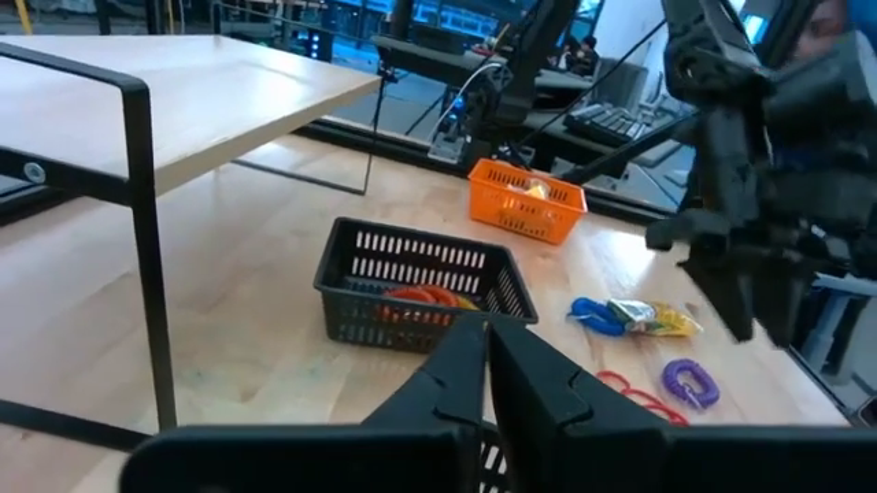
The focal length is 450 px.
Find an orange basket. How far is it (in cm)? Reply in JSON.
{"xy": [540, 218], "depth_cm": 56.9}
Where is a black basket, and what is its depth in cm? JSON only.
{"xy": [381, 258], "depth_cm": 39.8}
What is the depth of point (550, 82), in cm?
117.8
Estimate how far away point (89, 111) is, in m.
0.211
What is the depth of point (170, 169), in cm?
18.1
